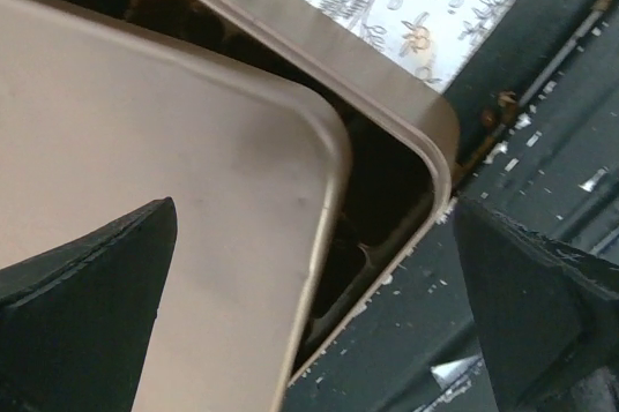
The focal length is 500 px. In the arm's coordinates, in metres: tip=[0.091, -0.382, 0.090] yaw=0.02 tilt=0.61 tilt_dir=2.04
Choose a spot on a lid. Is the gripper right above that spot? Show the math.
Lid: at (88, 118)
Going straight down, the gripper lands at: (318, 208)
Gap right in the image ≈ -0.088 m
Gap up in the image ≈ 0.020 m
Image right, in the arm's axes = (cos(yaw), sin(yaw)) = (cos(0.02), sin(0.02)) = (1.000, 0.020)
Image up, in the arm's axes = (-sin(yaw), cos(yaw)) = (-0.020, 1.000)
Move = gap right · image right + gap up · image up = -0.088 · (1.000, 0.020) + 0.020 · (-0.020, 1.000) = (-0.088, 0.018) m
Target = tip + move = (0.091, -0.382) + (-0.088, 0.018) = (0.003, -0.364) m
Length of the move = √((-0.088)² + 0.018²) = 0.090 m
Lined up (within 0.02 m)? 0.090 ≥ 0.02, so no
